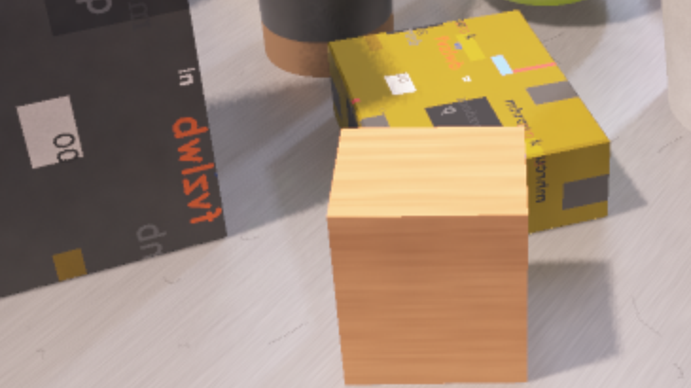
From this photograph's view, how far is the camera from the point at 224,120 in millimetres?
454

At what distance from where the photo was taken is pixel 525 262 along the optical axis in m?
0.315

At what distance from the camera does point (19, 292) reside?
0.388 m

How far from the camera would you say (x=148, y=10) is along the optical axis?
348 millimetres
